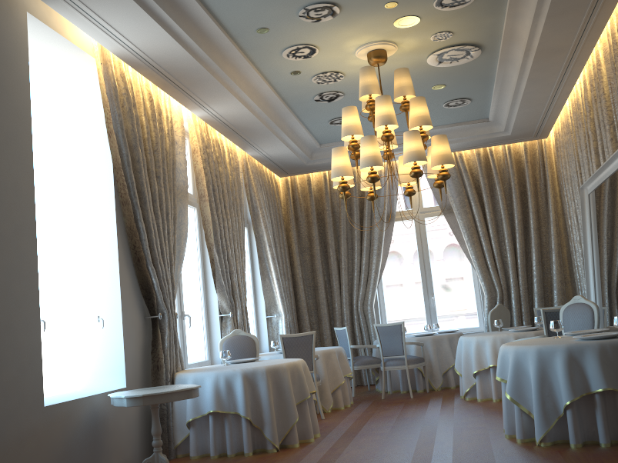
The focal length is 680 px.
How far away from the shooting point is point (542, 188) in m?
12.4

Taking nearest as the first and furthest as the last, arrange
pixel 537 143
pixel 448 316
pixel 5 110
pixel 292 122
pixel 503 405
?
pixel 5 110
pixel 503 405
pixel 292 122
pixel 537 143
pixel 448 316

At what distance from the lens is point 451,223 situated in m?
12.6

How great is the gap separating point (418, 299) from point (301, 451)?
513 inches

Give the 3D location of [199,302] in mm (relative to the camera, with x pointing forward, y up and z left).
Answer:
(9568, -1000, 1536)

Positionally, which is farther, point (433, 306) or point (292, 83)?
point (433, 306)

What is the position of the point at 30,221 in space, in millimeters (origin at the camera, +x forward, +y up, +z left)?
(5433, 77, 2235)

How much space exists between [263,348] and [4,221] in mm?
7138

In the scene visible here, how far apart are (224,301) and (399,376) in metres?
3.20

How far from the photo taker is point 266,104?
938 centimetres

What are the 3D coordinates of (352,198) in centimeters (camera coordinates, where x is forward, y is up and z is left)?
(1290, 62, -83)

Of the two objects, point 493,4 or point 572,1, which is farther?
point 493,4

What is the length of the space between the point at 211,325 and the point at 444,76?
15.3ft

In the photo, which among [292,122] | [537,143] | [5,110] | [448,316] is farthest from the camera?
[448,316]

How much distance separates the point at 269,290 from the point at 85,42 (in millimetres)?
6014

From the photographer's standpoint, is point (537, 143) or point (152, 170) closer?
point (152, 170)

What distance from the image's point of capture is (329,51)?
7.96 metres

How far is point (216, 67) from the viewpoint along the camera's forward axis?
297 inches

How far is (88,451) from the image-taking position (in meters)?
5.85

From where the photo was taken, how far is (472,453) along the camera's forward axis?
576 centimetres

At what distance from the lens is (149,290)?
714 cm

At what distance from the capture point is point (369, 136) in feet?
23.8

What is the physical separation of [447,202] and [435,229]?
671 centimetres
